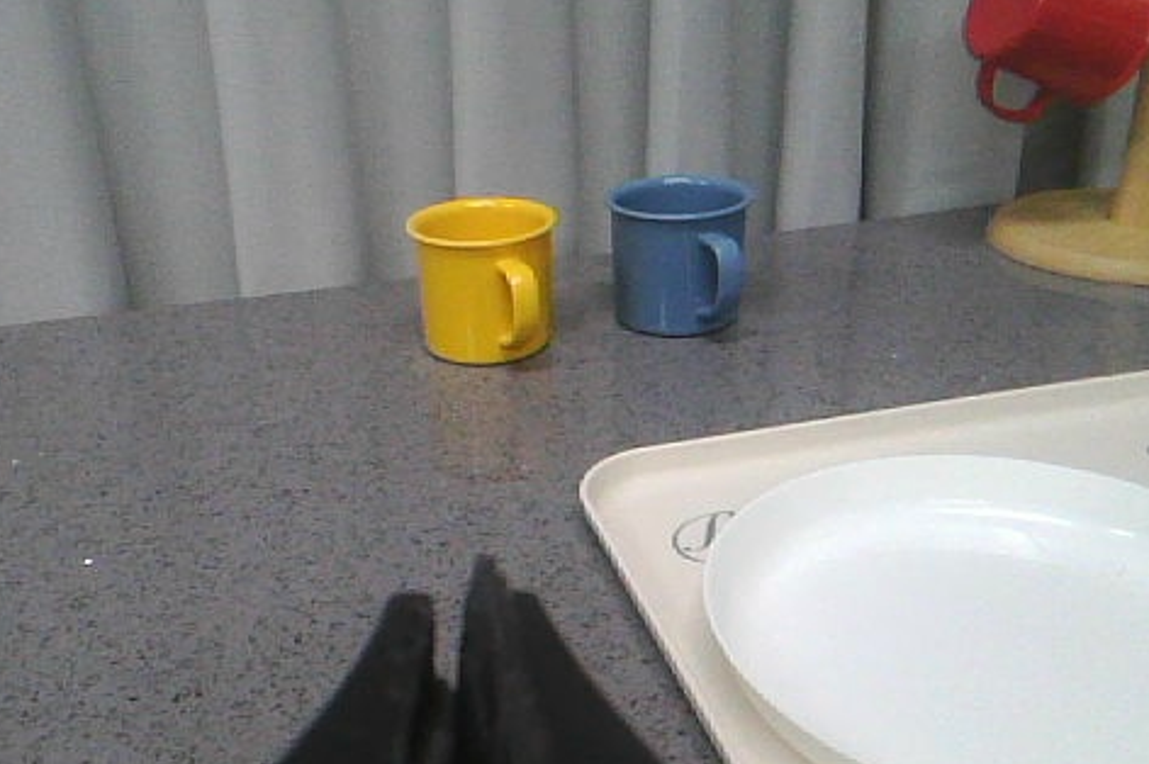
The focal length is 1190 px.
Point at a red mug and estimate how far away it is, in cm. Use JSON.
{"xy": [1060, 15], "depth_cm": 61.3}
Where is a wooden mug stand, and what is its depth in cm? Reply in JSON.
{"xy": [1140, 234], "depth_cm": 69.5}
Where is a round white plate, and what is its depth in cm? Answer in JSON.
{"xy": [999, 643], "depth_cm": 37.9}
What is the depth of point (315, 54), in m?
0.69
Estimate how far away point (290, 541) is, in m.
0.47
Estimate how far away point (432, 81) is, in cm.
71.9
